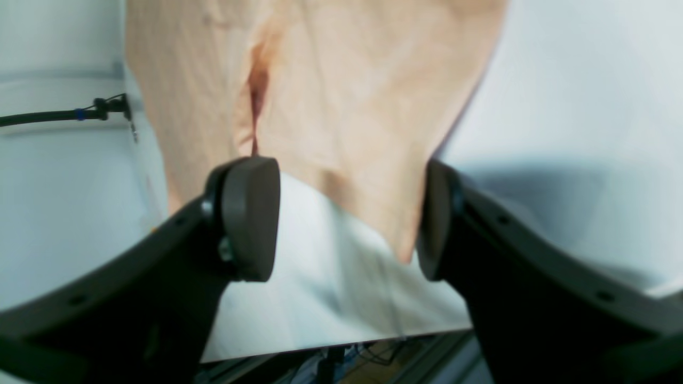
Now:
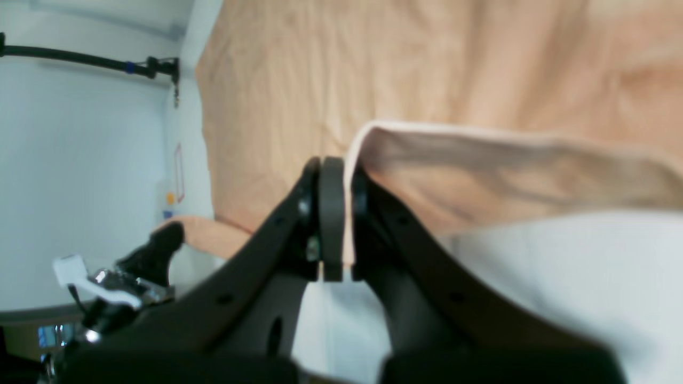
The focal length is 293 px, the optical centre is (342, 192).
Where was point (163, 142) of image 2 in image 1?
[136, 181]
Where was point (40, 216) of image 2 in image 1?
[31, 281]
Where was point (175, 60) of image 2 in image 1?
[122, 96]
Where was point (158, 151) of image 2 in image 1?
[133, 190]
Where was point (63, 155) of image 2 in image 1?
[40, 216]
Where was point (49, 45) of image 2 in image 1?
out of view
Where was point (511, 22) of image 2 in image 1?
out of view
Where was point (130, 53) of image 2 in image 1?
[79, 100]
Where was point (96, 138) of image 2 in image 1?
[68, 193]
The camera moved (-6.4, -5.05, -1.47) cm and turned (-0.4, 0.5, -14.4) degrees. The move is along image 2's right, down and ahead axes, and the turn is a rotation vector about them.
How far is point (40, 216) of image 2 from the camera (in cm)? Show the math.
Same point in image 1: (31, 281)
Lens distortion: too large to triangulate
Estimated depth ≈ 82.9 cm
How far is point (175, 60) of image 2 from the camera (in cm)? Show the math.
Same point in image 1: (122, 96)
Lens distortion: small
Without the rotation = (122, 96) rotated by (0.4, -0.5, 14.4) degrees = (149, 41)
Shift in x = 149 - 175 = -26 px
Pixels from centre = 149 - 342 = -193 px
Depth = (focal length × move right - pixels from centre × move ahead) / shift = (293 × (-6.4) - (-193) × (-1.47)) / (-26) = (-1875.2 - 283.71) / (-26) = -2158.91 / (-26) = 83.0 cm
